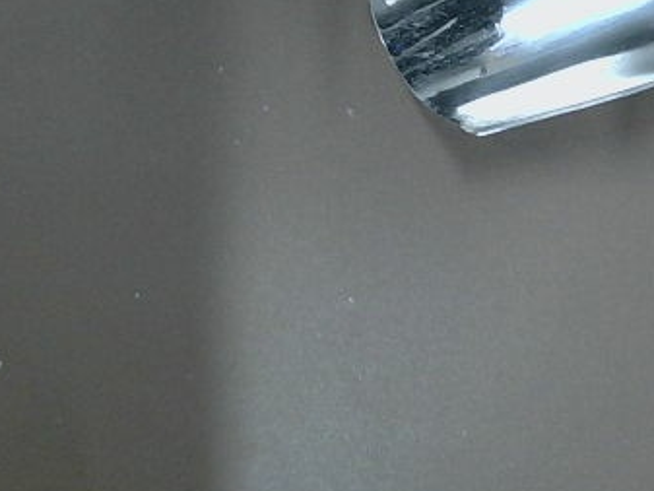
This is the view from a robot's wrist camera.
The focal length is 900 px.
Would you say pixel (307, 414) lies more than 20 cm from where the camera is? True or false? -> True
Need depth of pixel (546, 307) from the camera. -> 30.3 cm
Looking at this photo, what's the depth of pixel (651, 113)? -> 28.7 cm
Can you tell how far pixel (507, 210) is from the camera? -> 29.7 cm
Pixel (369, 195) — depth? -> 29.9 cm
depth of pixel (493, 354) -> 30.7 cm
